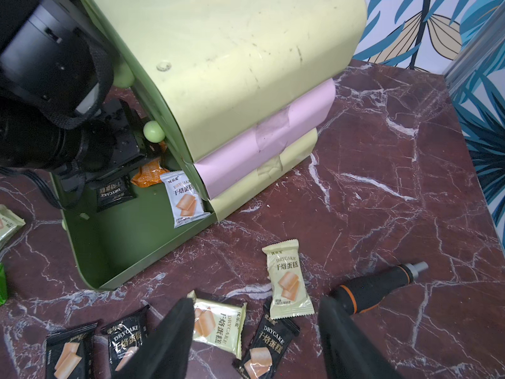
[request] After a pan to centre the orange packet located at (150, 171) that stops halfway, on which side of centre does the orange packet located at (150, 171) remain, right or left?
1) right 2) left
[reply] 2)
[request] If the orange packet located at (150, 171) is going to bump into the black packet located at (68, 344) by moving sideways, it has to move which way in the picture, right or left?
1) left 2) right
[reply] 1)
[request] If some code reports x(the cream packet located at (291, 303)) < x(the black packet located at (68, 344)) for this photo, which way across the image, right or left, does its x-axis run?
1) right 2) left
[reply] 2)
